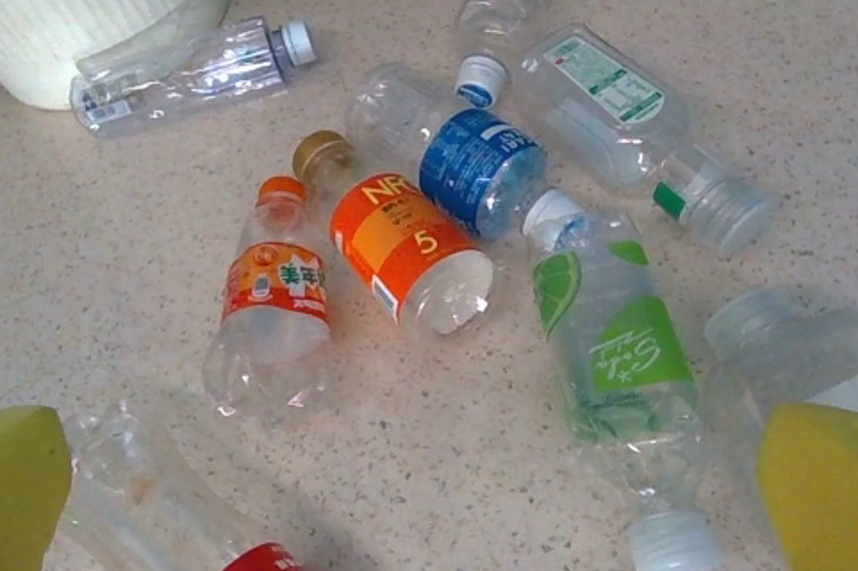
Q1. Tell me which is closer to the gripper's fingertips, the green-labelled bottle located at [612, 372] or the small orange-capped bottle located at [277, 300].
A1. the green-labelled bottle

Q2. In terms of the image's left and right, which way does the blue-labelled bottle located at [478, 170] go to reach the green-labelled bottle located at [612, 372]?
A2. right

Q3. vertically in the picture, does the blue-labelled bottle located at [478, 170] go down or up to reach the orange-labelled bottle located at [407, 256]?
A3. down

Q4. To place the orange-labelled bottle located at [407, 256] at the red-labelled bottle located at [211, 550], which direction across the image would it travel, left or right?
A4. left

Q5. Direction in the image for moving the green-labelled bottle located at [612, 372] to the red-labelled bottle located at [211, 550]? Answer up or down.
A5. down

